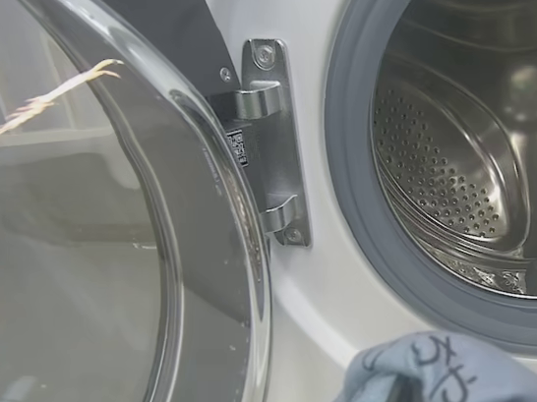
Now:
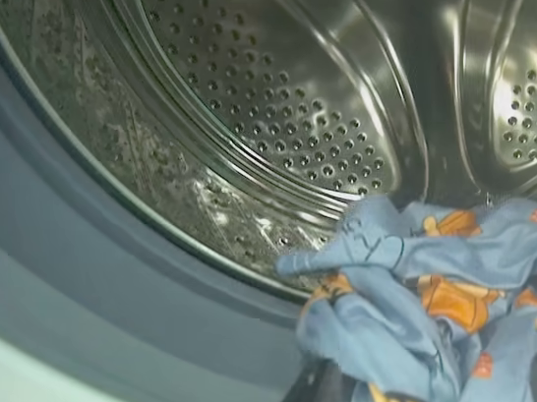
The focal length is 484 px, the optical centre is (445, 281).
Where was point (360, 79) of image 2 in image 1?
[491, 164]
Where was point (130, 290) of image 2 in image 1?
[415, 264]
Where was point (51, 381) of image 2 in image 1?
[388, 295]
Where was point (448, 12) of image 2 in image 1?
out of view
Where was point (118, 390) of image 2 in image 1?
[411, 302]
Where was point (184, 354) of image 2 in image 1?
[436, 291]
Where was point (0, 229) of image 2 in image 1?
[387, 234]
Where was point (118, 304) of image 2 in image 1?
[413, 268]
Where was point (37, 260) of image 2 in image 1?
[394, 247]
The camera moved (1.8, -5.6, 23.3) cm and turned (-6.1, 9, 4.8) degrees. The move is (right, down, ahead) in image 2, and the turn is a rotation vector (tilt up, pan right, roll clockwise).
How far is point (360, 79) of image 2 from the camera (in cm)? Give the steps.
In image 1: (491, 164)
Lens distortion: small
Without the rotation = (491, 164) rotated by (6.1, -9, -4.8) degrees = (403, 108)
Parallax in x = 403 - 360 = 43 px
Pixels from centre = 403 - 445 = -42 px
Depth = (focal length * move right - pixels from centre * move ahead) / parallax = (484 * 1.8 - (-42) * 23.3) / 43 = (871.2 - (-978.6)) / 43 = 1849.8 / 43 = 43.0 cm
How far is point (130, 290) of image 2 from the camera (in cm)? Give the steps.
In image 1: (415, 264)
Lens distortion: small
Without the rotation = (415, 264) rotated by (6.1, -9, -4.8) degrees = (333, 217)
Parallax in x = 333 - 130 = 203 px
Pixels from centre = 333 - 445 = -112 px
Depth = (focal length * move right - pixels from centre * move ahead) / parallax = (484 * 1.8 - (-112) * 23.3) / 203 = (871.2 - (-2609.6)) / 203 = 3480.8 / 203 = 17.1 cm
